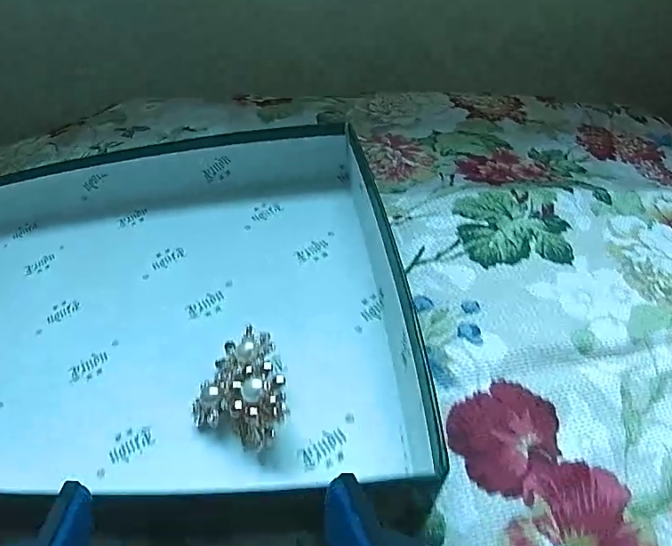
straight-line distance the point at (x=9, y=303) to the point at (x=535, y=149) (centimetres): 37.1
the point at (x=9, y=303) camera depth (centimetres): 24.8
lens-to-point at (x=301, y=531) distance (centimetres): 16.5
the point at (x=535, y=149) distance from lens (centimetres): 39.3
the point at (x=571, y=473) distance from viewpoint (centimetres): 18.1
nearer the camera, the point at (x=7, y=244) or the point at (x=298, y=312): point at (x=298, y=312)
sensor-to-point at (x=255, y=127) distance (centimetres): 39.1
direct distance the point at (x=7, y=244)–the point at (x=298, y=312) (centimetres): 19.0
